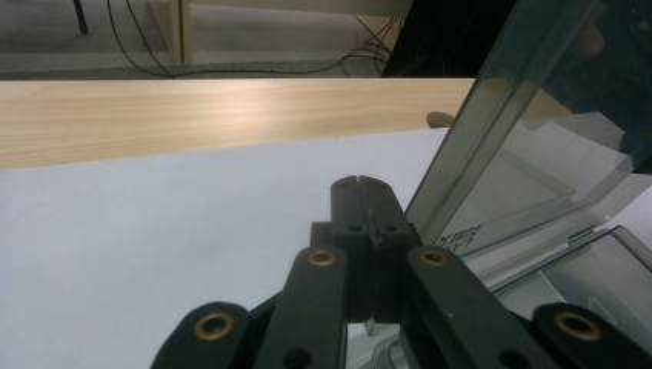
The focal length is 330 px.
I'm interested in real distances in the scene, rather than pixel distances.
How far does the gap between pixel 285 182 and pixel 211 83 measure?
134mm

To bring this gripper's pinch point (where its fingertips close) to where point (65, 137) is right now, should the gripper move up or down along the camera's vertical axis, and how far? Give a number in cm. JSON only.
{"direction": "up", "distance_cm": 3.8}

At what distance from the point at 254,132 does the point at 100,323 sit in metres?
0.164

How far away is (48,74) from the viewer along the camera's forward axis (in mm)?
1144

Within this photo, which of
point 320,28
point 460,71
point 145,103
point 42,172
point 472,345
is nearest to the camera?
point 472,345

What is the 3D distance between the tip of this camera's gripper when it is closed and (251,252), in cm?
8.1

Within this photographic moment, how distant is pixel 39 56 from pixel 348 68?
1.252 meters

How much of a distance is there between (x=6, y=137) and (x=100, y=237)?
0.362 ft

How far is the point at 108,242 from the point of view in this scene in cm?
15.5

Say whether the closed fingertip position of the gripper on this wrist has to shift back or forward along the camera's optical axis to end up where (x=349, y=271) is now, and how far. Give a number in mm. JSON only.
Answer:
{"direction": "back", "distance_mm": 37}

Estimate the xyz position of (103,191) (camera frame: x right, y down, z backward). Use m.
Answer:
(-0.115, 0.003, -0.171)

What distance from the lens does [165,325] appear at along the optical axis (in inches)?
5.53

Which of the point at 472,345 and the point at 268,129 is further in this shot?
the point at 268,129

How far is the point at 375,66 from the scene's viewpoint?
70.37 inches

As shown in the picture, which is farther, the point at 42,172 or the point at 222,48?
the point at 222,48

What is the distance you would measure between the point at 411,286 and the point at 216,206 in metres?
0.140

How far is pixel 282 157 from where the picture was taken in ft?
0.727

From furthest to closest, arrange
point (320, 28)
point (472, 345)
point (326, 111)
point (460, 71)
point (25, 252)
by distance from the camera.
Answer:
1. point (320, 28)
2. point (460, 71)
3. point (326, 111)
4. point (25, 252)
5. point (472, 345)

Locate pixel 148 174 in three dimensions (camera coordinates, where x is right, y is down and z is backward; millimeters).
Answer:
(-99, -6, -184)

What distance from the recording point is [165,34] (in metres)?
1.343

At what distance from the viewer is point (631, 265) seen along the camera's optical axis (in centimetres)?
19.4

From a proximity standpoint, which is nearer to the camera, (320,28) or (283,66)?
(283,66)

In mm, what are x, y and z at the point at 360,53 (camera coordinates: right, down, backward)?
(188, -727, -1836)

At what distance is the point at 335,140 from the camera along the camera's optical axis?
0.248 metres

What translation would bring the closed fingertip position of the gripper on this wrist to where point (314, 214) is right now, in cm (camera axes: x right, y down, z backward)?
(-1.7, 1.0, -8.6)

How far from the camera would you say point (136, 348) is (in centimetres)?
13.2

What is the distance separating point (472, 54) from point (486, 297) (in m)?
1.391
